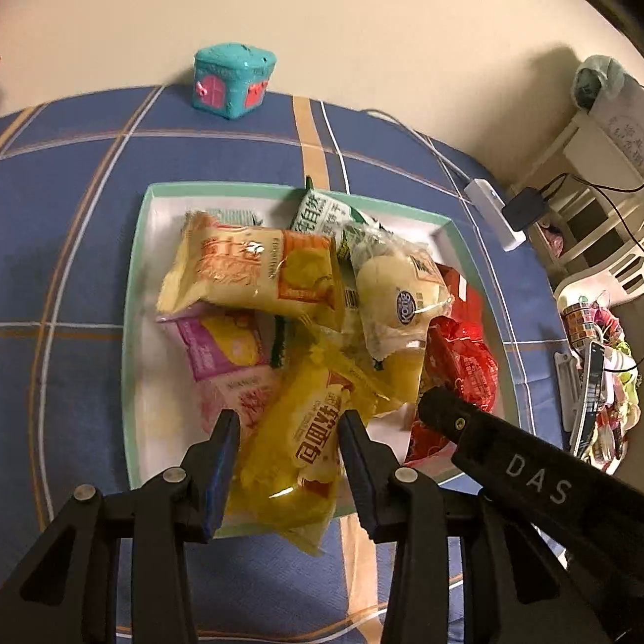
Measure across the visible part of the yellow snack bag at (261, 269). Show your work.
Actual size: about 9.0 cm
Edges: (173, 262), (340, 276)
Size in pixels = sqrt((340 - 173)^2 + (276 - 262)^2) = 168 px
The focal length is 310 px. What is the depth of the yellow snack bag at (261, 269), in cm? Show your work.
Distance = focal length * actual size / size in pixels = 310 * 9.0 / 168 = 16.6 cm
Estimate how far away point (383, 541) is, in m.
0.064
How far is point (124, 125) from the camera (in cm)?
24.9
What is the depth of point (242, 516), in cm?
12.8
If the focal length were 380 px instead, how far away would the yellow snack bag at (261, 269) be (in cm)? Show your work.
Distance = focal length * actual size / size in pixels = 380 * 9.0 / 168 = 20.4 cm
